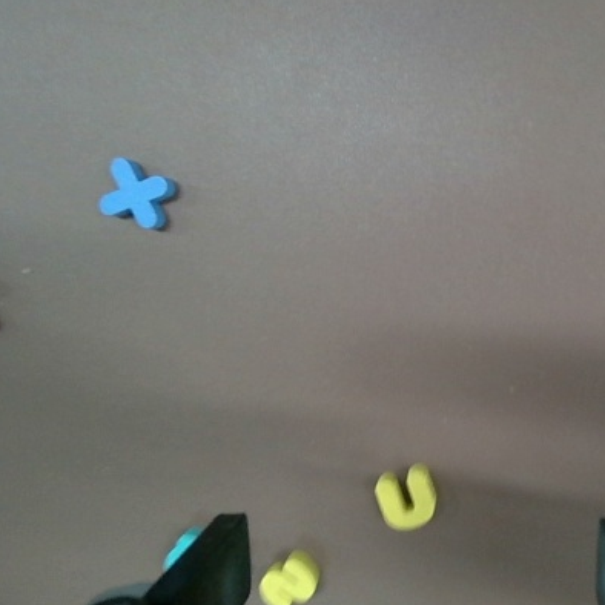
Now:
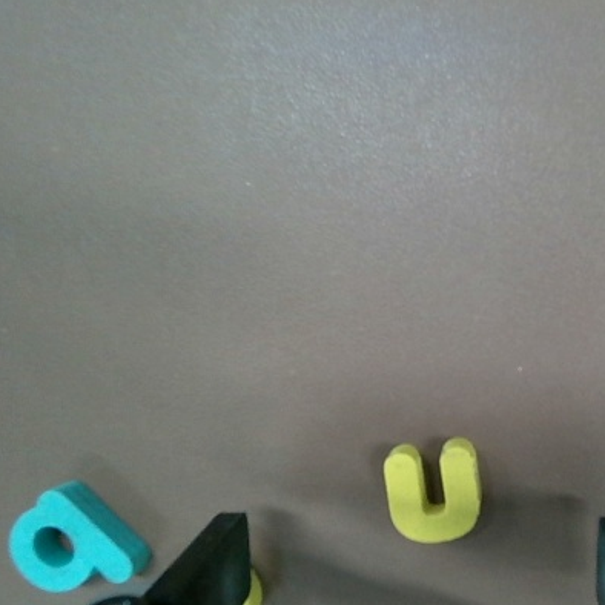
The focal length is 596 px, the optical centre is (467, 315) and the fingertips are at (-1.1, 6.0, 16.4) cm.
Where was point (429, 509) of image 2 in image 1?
[406, 508]
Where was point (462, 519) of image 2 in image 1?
[427, 511]
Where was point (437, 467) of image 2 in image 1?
[406, 485]
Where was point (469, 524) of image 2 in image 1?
[430, 513]
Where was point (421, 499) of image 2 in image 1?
[401, 503]
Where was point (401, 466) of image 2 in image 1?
[386, 487]
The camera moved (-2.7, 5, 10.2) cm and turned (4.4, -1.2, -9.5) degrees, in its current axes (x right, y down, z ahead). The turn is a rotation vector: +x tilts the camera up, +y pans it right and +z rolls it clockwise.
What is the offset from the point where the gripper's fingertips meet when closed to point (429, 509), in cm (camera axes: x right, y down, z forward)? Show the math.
In image 1: (406, 508)
Lens distortion: small
Without the rotation = (406, 508) rotated by (-4.4, 1.2, 9.5) degrees = (381, 547)
Disparity in x = 381 - 429 = -48 px
Pixels from centre = 381 - 467 = -86 px
Depth = (focal length × move right - pixels from centre × move ahead) / disparity = (596 × (-2.7) - (-86) × 10.2) / (-48) = (-1609.2 - (-877.2)) / (-48) = -732 / (-48) = 15.2 cm
Right of the camera = (x - centre x) × depth / focal length = (429 - 467) × 15.2 / 596 = -1.0 cm
Down from the camera = (y - centre y) × depth / focal length = (509 - 315) × 15.2 / 596 = 4.9 cm
From the fingertips = (right, down, depth) - fingertips = (-1.0, 4.9, 15.2) - (-1.1, 6.0, 16.4) = (0.1, -1.1, -1.2) cm
Between the fingers? maybe
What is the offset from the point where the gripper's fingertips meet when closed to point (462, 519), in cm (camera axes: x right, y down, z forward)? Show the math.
In image 1: (427, 511)
Lens distortion: small
Without the rotation = (427, 511) rotated by (-4.4, 1.2, 9.5) degrees = (402, 554)
Disparity in x = 402 - 462 = -60 px
Pixels from centre = 402 - 467 = -65 px
Depth = (focal length × move right - pixels from centre × move ahead) / disparity = (596 × (-2.7) - (-65) × 10.2) / (-60) = (-1609.2 - (-663)) / (-60) = -946.2 / (-60) = 15.8 cm
Right of the camera = (x - centre x) × depth / focal length = (462 - 467) × 15.8 / 596 = -0.1 cm
Down from the camera = (y - centre y) × depth / focal length = (519 - 315) × 15.8 / 596 = 5.4 cm
From the fingertips = (right, down, depth) - fingertips = (-0.1, 5.4, 15.8) - (-1.1, 6.0, 16.4) = (1.0, -0.6, -0.6) cm
Between the fingers? yes
